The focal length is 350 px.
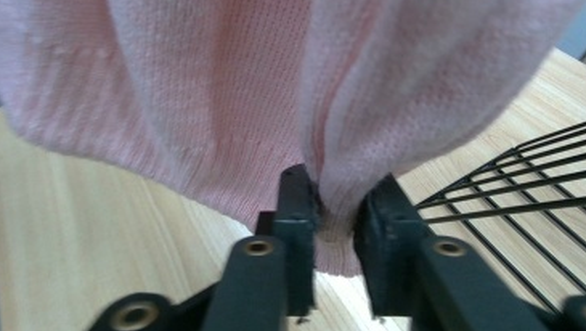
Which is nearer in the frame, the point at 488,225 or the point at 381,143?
the point at 381,143

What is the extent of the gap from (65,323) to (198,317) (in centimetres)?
22.9

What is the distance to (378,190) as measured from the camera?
0.294ft

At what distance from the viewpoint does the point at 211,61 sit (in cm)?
9.7

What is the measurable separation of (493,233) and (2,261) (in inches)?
14.60

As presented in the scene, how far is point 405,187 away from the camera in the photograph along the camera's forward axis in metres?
0.292

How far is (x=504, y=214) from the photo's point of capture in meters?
0.248

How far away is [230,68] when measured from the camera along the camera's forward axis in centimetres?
9.8

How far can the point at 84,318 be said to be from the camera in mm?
235

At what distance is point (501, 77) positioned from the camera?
66mm

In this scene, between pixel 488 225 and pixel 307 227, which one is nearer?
pixel 307 227

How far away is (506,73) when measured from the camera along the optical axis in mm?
66

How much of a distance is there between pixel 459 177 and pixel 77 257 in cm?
31.1

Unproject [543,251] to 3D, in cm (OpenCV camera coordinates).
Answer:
(18.7, 6.4, 25.2)

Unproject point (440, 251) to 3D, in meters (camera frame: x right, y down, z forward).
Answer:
(0.029, 0.017, 0.068)

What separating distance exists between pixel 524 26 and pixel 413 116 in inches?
0.98

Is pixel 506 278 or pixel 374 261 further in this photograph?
pixel 506 278

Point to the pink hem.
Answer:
(336, 243)
